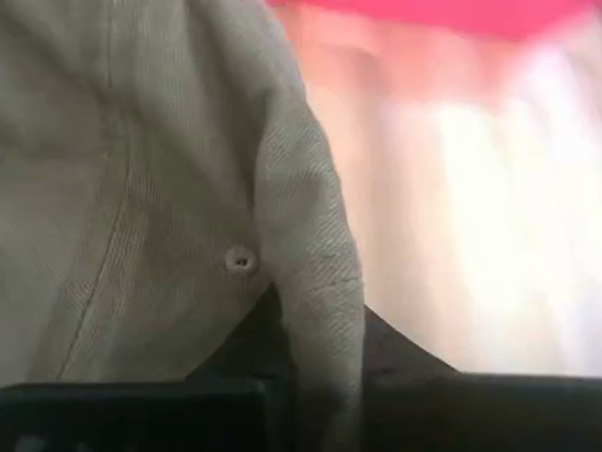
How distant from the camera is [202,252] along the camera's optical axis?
15.6 cm

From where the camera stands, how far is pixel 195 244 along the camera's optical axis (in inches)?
6.14

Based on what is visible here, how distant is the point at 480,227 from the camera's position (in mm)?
244

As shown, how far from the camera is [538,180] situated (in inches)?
10.83

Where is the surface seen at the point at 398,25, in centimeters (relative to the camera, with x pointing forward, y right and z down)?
(26.0, 6.0, -12.5)

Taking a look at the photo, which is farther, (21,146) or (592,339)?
(592,339)

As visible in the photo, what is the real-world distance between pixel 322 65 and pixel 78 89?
129 millimetres

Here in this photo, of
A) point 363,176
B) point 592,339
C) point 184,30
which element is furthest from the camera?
point 592,339

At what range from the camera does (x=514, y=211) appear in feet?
0.849

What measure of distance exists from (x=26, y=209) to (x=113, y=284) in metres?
0.044

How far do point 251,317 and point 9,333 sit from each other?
0.362 feet

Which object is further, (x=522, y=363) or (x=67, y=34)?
(x=522, y=363)

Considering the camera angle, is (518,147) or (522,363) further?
(518,147)

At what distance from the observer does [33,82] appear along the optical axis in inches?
6.03

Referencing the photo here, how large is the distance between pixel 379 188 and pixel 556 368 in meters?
0.144

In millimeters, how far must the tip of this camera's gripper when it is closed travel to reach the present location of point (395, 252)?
117

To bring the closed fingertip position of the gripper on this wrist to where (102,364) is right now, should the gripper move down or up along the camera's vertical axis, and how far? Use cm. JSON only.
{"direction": "down", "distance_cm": 3.1}

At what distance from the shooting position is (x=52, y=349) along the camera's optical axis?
0.448 ft

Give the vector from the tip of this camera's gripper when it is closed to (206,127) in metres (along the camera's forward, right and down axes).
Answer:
(0.035, -0.035, -0.055)

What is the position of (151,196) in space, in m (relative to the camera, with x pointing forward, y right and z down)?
(0.156, -0.059, -0.012)

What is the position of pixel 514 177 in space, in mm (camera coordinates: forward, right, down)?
(267, 133, -30)

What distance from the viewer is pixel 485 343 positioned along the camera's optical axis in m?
0.225

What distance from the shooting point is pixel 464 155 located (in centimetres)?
25.4

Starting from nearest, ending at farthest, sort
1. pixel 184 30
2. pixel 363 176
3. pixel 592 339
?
pixel 184 30, pixel 363 176, pixel 592 339

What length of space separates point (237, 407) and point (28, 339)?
13.9 centimetres

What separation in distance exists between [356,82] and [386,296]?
0.121 metres

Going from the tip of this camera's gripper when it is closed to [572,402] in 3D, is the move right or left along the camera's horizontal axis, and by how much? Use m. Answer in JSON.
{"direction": "right", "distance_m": 0.023}
